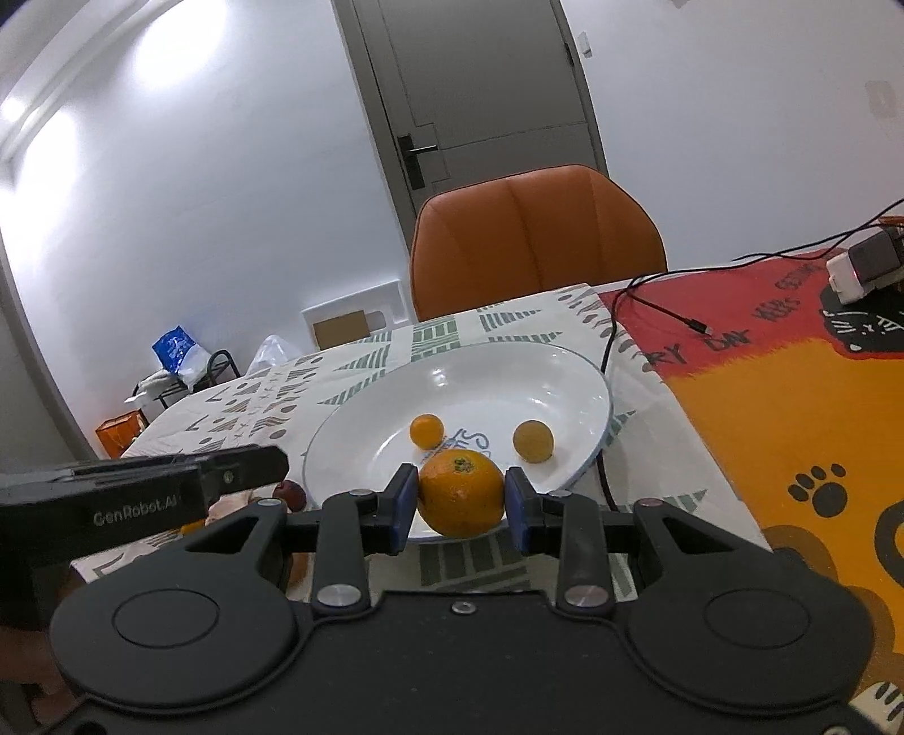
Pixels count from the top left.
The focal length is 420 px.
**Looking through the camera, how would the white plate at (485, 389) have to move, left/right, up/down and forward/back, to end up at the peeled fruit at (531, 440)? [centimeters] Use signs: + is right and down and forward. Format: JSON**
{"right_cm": 2, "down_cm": 3, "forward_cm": -8}

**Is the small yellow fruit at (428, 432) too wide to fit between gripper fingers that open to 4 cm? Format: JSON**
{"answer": false}

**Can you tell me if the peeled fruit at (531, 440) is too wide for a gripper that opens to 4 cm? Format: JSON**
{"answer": false}

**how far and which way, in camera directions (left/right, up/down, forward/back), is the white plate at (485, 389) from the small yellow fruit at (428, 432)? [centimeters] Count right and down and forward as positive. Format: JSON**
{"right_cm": 4, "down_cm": -3, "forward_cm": 4}

